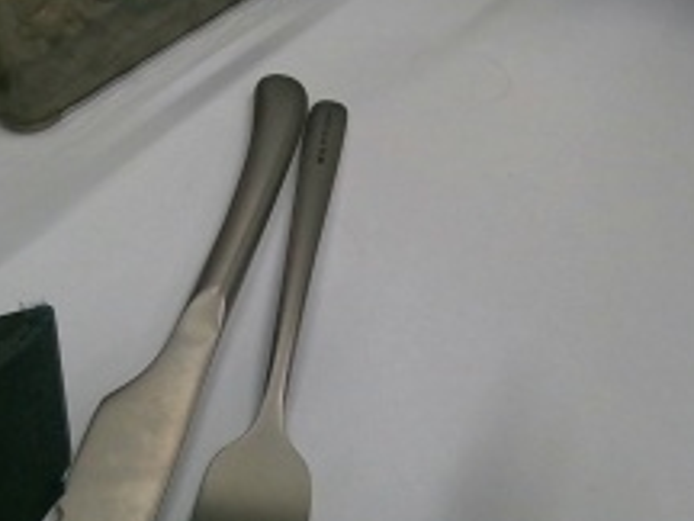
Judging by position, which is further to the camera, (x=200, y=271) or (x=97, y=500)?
(x=200, y=271)

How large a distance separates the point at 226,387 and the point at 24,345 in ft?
0.307

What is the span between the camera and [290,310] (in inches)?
7.10

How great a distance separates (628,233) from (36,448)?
0.193 metres

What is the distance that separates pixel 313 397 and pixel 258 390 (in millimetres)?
13

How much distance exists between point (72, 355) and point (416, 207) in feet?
0.359

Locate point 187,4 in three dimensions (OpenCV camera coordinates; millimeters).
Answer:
(-59, -94, 259)

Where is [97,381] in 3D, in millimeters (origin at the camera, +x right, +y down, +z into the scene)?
(-58, 28, 162)

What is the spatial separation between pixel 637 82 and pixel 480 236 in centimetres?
12.8

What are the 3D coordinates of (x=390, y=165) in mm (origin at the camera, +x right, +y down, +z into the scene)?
(14, -31, 232)

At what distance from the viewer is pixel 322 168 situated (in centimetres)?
22.1

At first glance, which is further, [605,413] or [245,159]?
[245,159]

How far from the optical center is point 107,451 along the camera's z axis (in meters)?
0.147

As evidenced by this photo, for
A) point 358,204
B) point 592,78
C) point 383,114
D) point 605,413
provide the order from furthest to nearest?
point 592,78, point 383,114, point 358,204, point 605,413

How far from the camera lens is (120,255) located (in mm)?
190

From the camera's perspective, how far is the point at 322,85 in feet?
0.852

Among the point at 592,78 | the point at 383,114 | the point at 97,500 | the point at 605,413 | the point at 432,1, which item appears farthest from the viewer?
the point at 432,1

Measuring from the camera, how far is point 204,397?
0.531 feet

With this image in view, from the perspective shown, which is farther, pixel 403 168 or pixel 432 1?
pixel 432 1

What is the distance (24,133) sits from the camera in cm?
22.0

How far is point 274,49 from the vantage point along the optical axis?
0.272 m

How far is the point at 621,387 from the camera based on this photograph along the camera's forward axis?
0.589 feet

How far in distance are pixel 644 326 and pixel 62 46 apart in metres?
0.190
